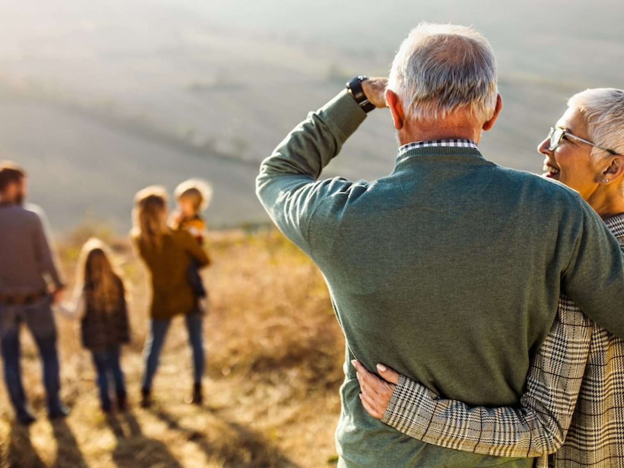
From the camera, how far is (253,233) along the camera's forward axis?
26.7 feet

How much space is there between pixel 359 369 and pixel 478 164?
0.51 metres

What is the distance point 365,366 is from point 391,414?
13cm

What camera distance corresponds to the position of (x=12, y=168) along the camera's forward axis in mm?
4004

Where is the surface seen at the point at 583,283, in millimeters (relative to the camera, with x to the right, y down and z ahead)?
(522, 94, 1227)

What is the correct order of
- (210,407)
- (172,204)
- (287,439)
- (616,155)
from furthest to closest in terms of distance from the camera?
(172,204), (210,407), (287,439), (616,155)

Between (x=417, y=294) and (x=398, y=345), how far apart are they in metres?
0.14

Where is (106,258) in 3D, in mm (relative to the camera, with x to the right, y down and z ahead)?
(-1349, 160, 4180)

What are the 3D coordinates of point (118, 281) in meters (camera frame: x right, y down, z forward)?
(-1.28, 0.31, 4.23)

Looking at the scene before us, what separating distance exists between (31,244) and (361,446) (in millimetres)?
3312

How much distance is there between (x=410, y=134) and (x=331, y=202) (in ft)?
0.70

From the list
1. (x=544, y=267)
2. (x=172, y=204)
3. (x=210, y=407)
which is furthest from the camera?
(x=172, y=204)

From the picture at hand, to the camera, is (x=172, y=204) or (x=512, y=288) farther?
(x=172, y=204)

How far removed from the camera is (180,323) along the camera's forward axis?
21.0 feet

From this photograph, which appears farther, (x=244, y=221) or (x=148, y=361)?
(x=244, y=221)

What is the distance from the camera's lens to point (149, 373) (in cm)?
437

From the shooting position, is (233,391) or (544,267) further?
(233,391)

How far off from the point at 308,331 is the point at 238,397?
68cm

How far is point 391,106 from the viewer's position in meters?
1.32

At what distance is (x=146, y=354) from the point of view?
14.2 feet

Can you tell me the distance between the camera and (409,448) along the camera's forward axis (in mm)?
1347

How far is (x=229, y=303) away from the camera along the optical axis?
5719 millimetres

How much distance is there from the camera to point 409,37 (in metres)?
1.31
